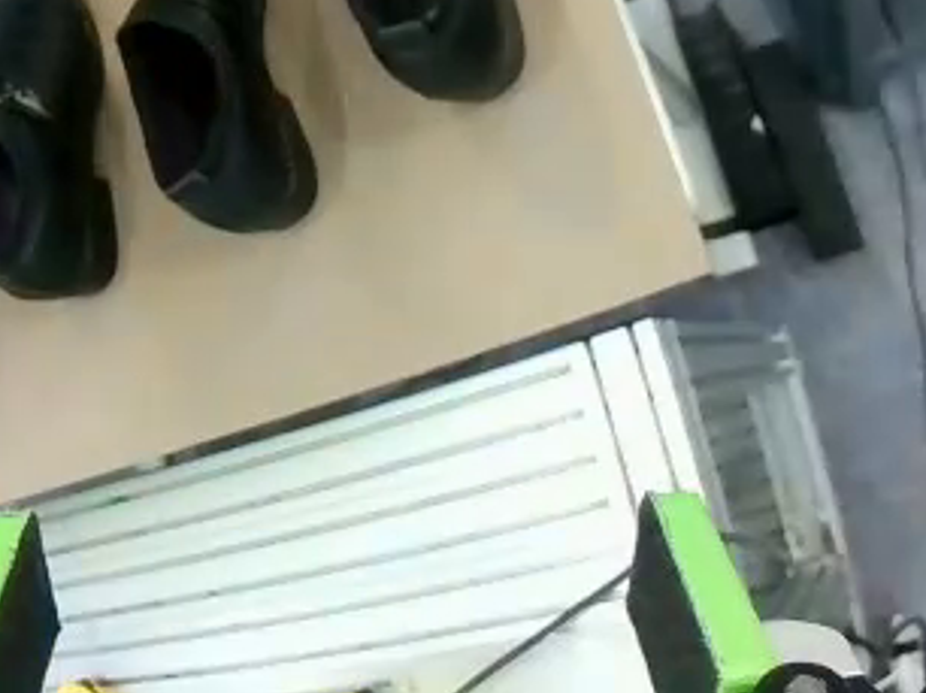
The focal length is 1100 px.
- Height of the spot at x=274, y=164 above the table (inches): 2.0
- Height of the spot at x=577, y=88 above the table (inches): 0.0
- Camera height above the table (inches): 21.7
